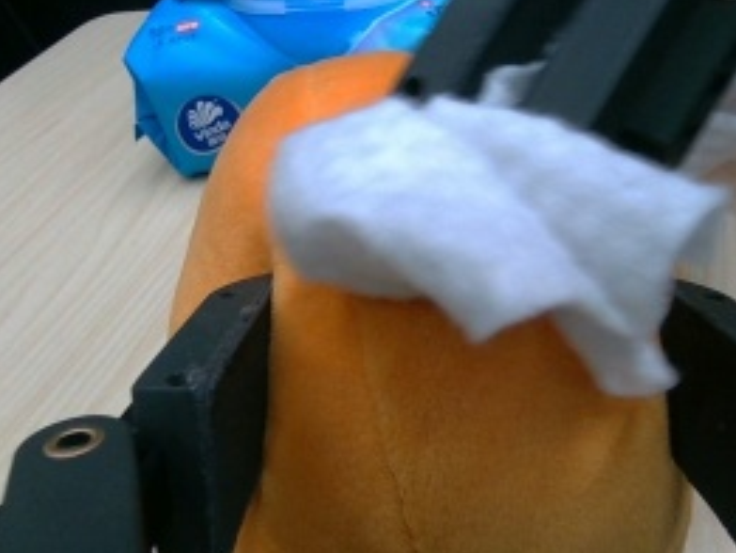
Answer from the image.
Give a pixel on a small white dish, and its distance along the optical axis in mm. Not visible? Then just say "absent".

absent

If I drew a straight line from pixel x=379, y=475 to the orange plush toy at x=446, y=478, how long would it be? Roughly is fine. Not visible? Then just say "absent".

8 millimeters

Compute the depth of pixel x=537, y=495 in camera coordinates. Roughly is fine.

72 millimeters

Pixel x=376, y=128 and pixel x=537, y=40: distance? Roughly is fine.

24 millimeters

